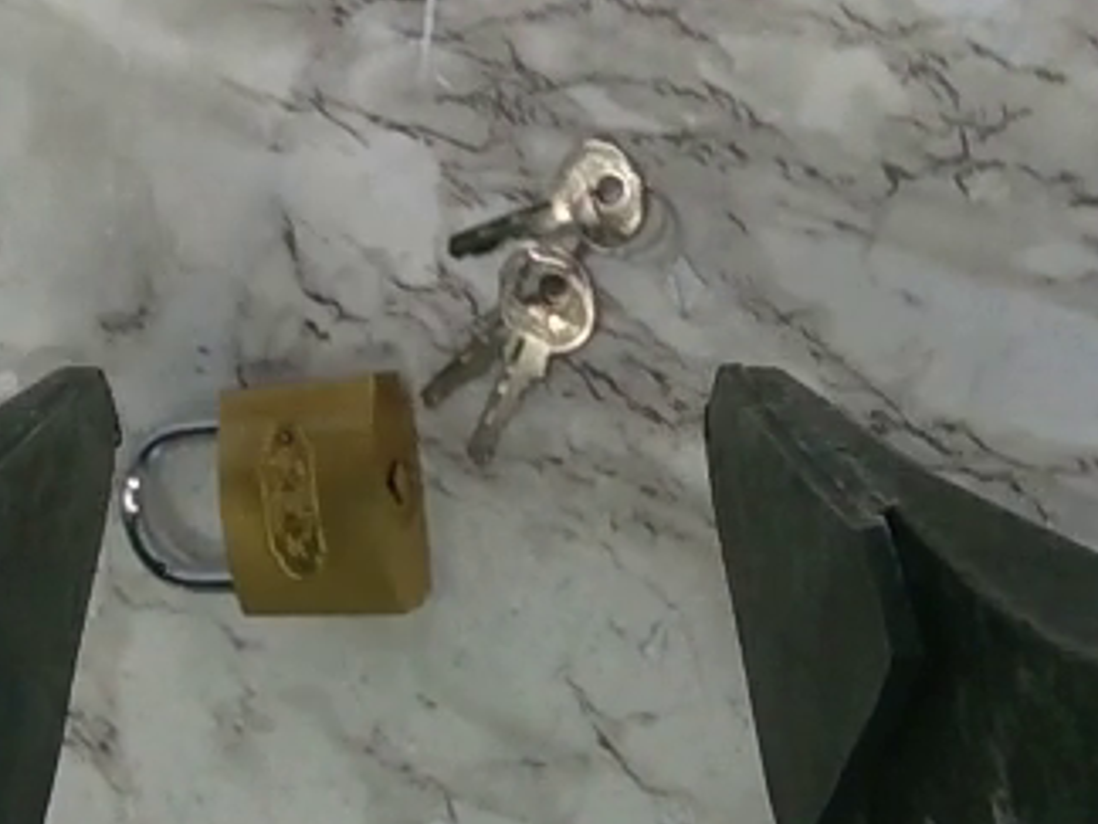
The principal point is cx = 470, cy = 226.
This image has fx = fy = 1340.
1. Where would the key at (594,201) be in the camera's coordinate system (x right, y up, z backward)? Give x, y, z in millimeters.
(24, 5, -259)
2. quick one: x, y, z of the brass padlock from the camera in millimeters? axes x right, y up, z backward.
(-31, -46, -266)
